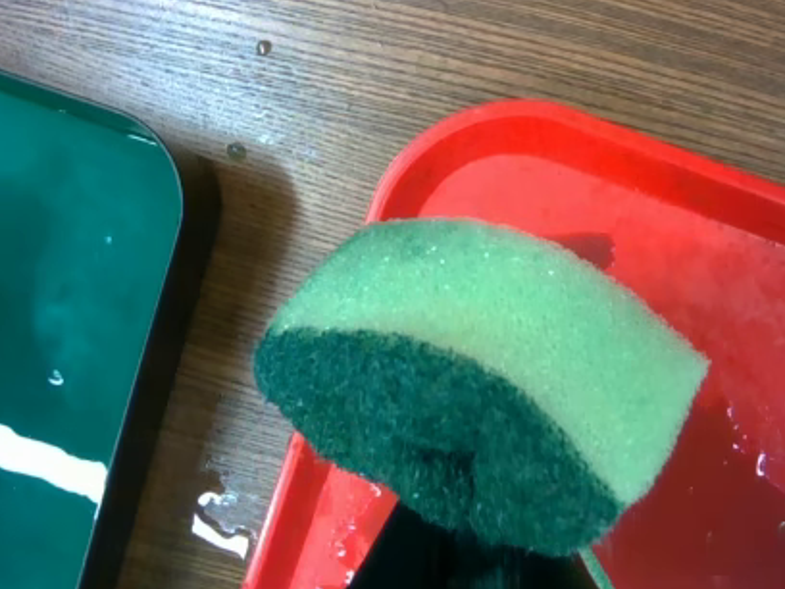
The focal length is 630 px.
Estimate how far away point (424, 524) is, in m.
0.073
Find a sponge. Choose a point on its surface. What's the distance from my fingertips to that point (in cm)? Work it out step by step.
Where the fingertips would meet: at (472, 498), depth ≈ 9.5 cm
Sponge: at (478, 382), depth ≈ 6.3 cm
Ahead = object depth − fingertip depth = 6.3 − 9.5 = -3.2 cm
Right of the fingertips ≈ 0.1 cm
Down from the fingertips ≈ -2.3 cm
Straight-line distance = √(ahead² + right² + down²) = √((-3.2)² + 0.1² + (-2.3)²) = 3.9 cm
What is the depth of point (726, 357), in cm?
21.0
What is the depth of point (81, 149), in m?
0.207
